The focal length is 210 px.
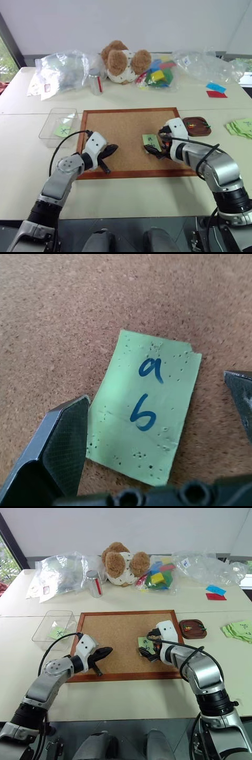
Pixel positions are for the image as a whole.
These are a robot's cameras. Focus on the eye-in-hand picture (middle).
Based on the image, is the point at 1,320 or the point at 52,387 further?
the point at 1,320

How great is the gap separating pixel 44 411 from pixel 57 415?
5.8 cm

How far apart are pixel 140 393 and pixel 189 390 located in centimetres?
2.7

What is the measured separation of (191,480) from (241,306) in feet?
0.346

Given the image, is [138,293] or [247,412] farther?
[138,293]

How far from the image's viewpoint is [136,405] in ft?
0.377

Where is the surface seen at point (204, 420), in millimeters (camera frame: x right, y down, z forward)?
(40, 21, 103)

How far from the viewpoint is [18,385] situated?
143 mm

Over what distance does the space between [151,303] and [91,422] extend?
0.294 ft

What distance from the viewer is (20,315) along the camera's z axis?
0.172 metres

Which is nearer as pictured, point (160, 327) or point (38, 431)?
point (38, 431)

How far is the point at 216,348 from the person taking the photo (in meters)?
0.117

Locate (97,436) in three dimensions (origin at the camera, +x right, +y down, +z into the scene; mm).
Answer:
(-15, 31, 113)

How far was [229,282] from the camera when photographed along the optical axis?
133mm

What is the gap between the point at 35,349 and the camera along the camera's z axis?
0.152m

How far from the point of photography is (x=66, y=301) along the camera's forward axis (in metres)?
0.165

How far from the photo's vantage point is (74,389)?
13.1 centimetres

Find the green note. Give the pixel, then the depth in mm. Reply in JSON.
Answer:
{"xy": [144, 403], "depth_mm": 114}
